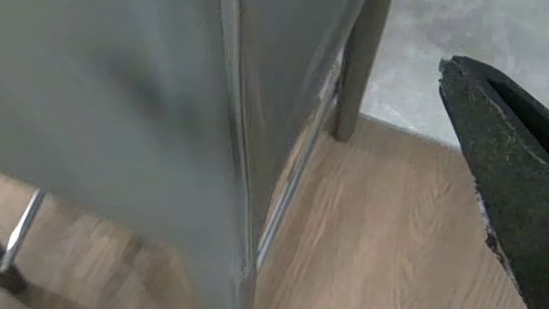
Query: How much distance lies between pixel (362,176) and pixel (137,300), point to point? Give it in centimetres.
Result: 38 centimetres.
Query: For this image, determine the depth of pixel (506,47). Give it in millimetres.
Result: 1078 millimetres.
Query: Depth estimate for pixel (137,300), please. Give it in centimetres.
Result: 84 centimetres.
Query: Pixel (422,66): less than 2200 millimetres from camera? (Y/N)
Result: Y.
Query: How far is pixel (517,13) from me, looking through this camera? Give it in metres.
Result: 1.11 metres.
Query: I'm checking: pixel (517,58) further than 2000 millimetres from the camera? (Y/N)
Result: N.
